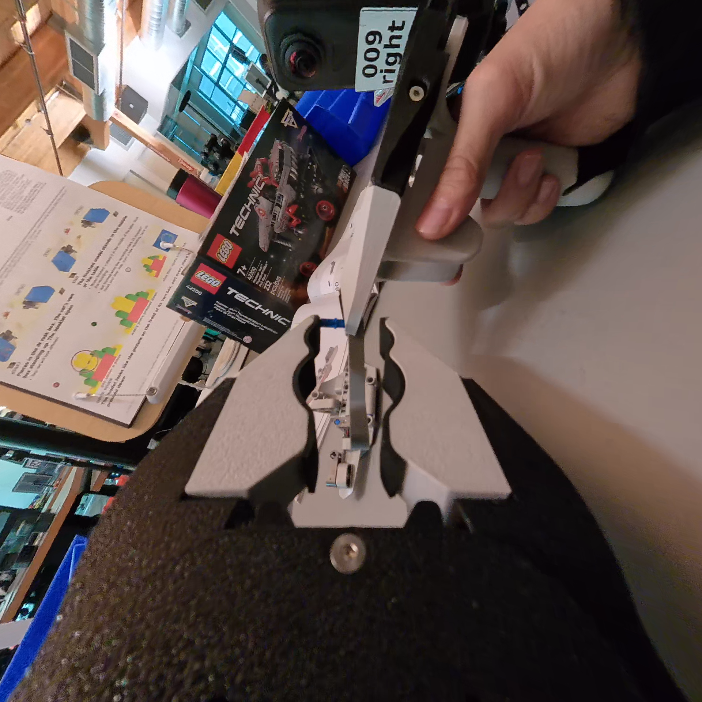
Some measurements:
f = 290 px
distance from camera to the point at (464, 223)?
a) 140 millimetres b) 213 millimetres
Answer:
a)
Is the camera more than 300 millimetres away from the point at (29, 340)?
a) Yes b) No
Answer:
a)
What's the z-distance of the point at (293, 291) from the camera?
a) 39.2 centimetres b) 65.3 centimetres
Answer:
a)
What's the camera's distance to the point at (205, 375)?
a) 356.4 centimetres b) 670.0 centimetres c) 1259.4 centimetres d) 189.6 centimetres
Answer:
d)
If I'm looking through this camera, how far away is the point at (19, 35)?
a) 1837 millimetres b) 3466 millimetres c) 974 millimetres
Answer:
b)
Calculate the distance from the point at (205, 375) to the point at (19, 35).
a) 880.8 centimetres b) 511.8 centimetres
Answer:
b)
